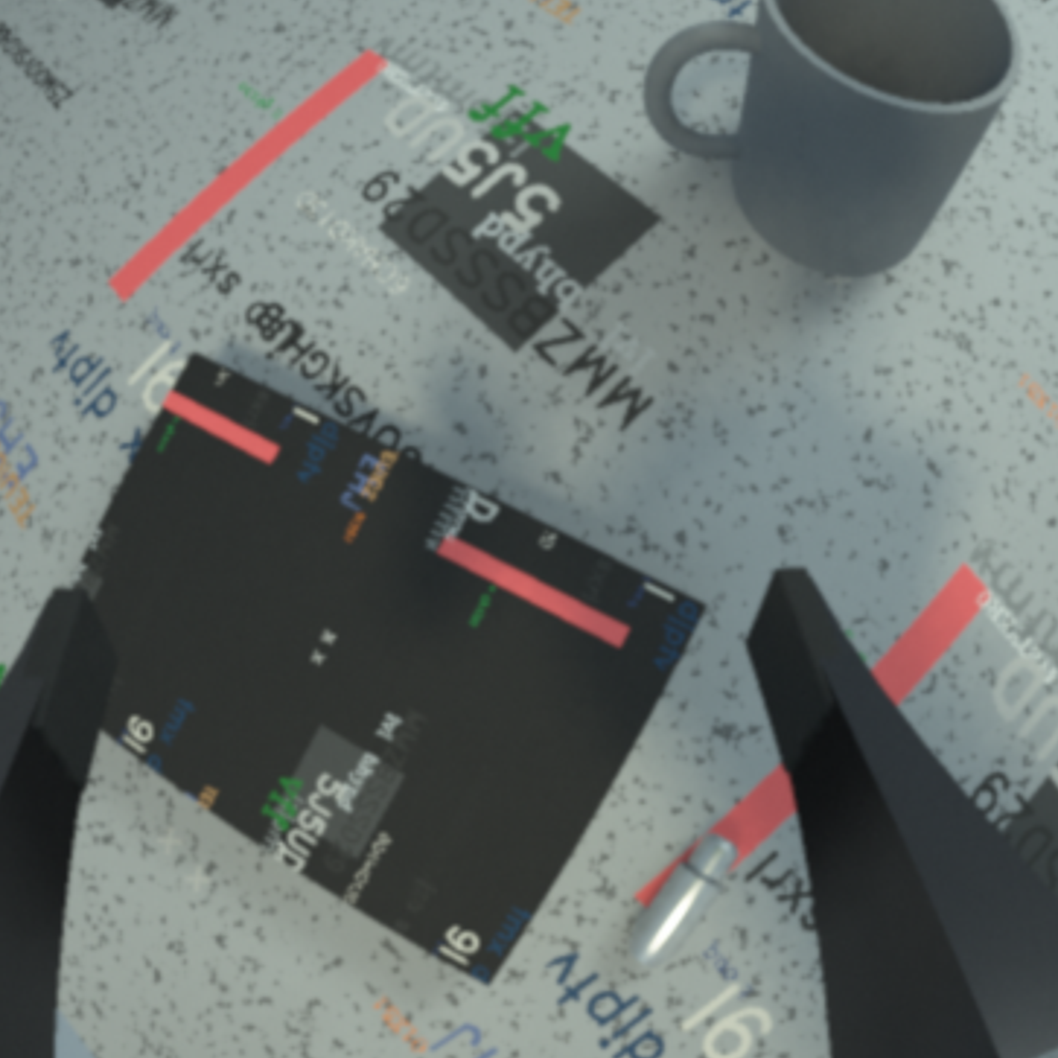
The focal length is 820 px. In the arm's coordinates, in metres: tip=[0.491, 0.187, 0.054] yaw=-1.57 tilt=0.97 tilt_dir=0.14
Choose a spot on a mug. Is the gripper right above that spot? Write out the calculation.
Mug: at (832, 135)
Where the gripper would land if lowered straight down: (518, 646)
Error right in the picture ~ 0.111 m
Error up in the picture ~ 0.139 m
Picture right, in the arm's axes = (cos(yaw), sin(yaw)) = (cos(-1.57), sin(-1.57)) = (0.001, -1.000)
Picture up, in the arm's axes = (-sin(yaw), cos(yaw)) = (1.000, 0.001)
Move = error right * picture right + error up * picture up = 0.111 * (0.001, -1.000) + 0.139 * (1.000, 0.001) = (0.139, -0.111) m
Target = tip + move = (0.491, 0.187) + (0.139, -0.111) = (0.630, 0.076) m
Distance to move = sqrt(0.139**2 + (-0.111)**2) = 0.178 m
Lined up (within 0.02 m)? 0.178 >= 0.02, so no
